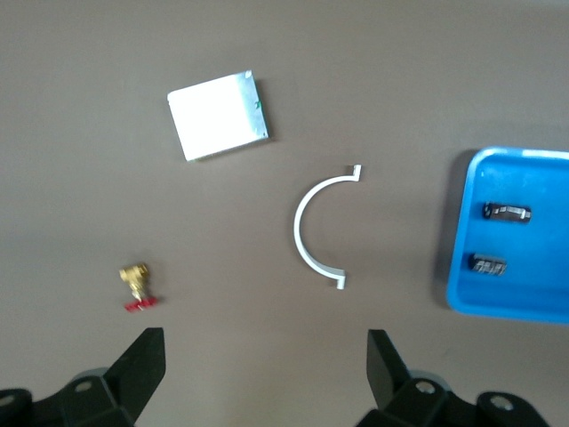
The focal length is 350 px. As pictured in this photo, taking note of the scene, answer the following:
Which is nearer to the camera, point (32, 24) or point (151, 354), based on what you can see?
point (151, 354)

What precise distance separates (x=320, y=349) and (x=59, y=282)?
1.547 feet

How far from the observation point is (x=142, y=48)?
0.53 metres

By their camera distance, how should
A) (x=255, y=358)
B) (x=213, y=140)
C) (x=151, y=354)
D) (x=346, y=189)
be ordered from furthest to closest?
(x=255, y=358) → (x=346, y=189) → (x=213, y=140) → (x=151, y=354)

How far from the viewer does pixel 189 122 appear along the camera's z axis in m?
0.51

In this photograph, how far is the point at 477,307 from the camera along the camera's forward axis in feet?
1.79

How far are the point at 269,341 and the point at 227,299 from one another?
105 millimetres

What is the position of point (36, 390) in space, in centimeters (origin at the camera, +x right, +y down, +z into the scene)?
(-46.3, 32.1, 63.3)

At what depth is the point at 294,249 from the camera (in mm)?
573

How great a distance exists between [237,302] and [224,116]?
306mm

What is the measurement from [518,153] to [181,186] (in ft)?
1.71

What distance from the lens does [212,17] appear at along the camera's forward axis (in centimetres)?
52.3

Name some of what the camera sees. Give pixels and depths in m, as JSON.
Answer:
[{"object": "capacitors", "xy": [488, 264], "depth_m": 0.534}]

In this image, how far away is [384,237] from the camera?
564 millimetres

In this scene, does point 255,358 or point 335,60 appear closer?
point 335,60

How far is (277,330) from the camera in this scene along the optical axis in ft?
1.96

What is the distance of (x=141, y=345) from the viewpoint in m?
0.13

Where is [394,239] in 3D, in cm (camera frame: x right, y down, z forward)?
(17.5, 3.7, 56.4)
